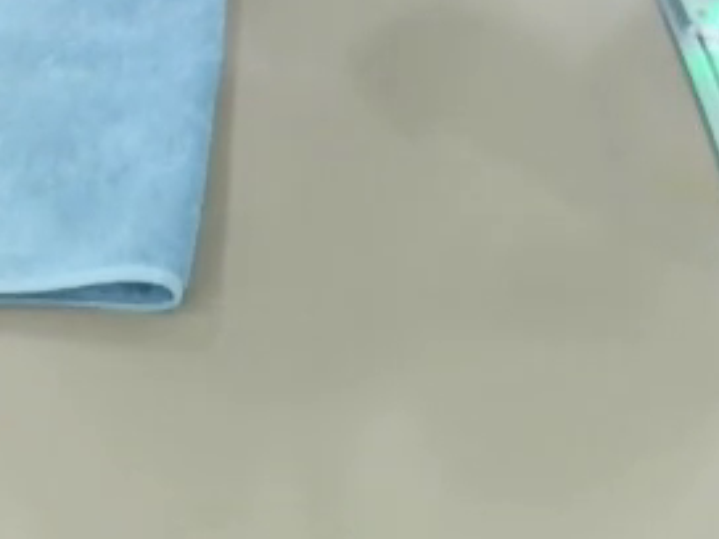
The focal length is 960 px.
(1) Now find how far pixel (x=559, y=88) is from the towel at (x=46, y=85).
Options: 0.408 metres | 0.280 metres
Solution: 0.280 metres
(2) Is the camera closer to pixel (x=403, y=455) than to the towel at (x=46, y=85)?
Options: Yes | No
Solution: Yes
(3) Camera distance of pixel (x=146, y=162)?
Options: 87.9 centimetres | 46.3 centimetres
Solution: 46.3 centimetres
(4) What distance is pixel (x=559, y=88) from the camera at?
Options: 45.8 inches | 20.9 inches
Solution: 20.9 inches
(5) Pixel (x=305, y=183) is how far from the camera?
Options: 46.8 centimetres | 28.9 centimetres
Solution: 46.8 centimetres
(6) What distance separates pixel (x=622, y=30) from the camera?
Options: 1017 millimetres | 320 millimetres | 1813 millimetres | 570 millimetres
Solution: 570 millimetres
